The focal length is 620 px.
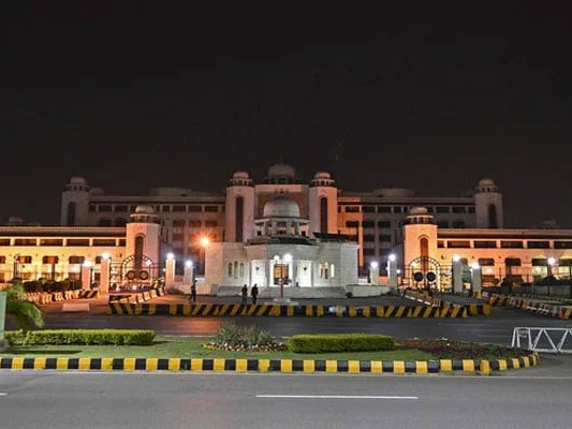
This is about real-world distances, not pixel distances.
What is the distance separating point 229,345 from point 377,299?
35.0 meters

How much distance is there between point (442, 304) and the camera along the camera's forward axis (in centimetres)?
3757

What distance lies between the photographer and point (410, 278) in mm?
69935

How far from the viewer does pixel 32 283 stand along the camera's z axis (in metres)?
53.3

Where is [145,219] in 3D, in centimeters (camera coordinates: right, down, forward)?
(-1798, 63, 7974)

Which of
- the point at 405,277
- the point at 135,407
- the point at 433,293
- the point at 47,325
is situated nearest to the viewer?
the point at 135,407

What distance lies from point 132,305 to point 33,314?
15.8 meters

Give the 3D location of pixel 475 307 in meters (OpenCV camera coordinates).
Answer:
(10.37, 5.07, 34.11)

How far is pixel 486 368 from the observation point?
14.3 meters

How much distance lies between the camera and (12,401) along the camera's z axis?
1024 cm

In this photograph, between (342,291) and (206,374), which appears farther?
(342,291)

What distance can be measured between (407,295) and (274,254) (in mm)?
11891

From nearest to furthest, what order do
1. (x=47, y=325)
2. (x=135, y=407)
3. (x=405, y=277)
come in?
1. (x=135, y=407)
2. (x=47, y=325)
3. (x=405, y=277)

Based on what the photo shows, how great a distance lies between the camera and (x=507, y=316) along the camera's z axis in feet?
109

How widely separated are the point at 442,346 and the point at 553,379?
3722 millimetres

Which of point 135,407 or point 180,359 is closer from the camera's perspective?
point 135,407

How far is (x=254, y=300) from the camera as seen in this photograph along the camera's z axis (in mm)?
38773

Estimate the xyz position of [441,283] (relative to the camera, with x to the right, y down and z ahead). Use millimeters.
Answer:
(16733, 7450, 67197)

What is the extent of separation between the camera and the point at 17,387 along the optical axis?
1171cm

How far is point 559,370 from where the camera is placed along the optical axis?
14.6m

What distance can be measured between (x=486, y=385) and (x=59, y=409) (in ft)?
26.1

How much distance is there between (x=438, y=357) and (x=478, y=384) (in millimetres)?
2731

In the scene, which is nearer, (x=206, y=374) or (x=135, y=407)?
(x=135, y=407)
